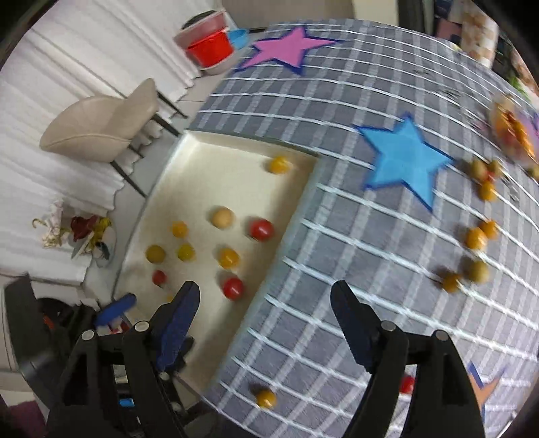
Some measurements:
[request] Determine whether the red cherry tomato at (261, 228) is narrower than 10 mm.
A. No
B. Yes
[reply] A.
[request] How far is the checkered cloth at (379, 241) away from the red cherry tomato at (261, 228)?
A. 72 mm
B. 117 mm
[reply] B.
